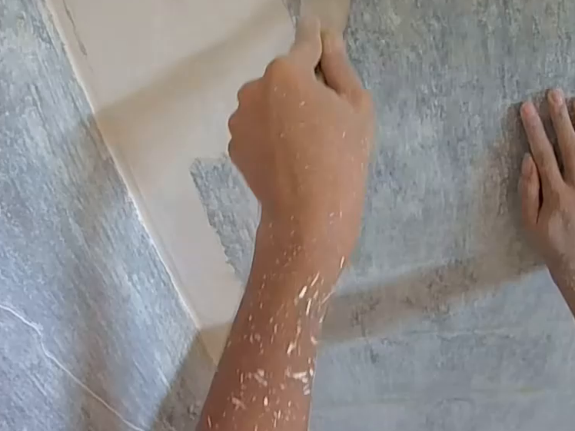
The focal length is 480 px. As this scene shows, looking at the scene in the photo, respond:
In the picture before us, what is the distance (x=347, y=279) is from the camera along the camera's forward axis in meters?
0.520

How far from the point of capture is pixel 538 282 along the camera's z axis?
0.456 metres

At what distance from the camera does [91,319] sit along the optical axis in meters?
0.432

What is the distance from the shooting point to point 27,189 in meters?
0.372

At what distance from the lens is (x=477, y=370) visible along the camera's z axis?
0.554 metres

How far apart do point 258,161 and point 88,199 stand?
0.256 m

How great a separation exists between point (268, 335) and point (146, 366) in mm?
313

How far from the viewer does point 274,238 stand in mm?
256

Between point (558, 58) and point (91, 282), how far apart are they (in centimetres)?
47.3

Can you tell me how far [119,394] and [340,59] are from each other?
39.0 cm

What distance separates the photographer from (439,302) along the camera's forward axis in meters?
0.504

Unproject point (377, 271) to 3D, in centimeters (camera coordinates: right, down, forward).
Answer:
(9.7, 5.9, 50.2)

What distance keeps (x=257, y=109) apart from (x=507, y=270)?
1.107ft

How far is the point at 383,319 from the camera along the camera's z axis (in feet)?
1.771

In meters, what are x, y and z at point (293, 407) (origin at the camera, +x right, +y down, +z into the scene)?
(0.003, 0.110, 0.258)

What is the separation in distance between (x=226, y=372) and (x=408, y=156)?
0.852 ft

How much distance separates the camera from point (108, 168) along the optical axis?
0.478 m

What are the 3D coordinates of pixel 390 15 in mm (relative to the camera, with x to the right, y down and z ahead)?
(80, -165, 354)
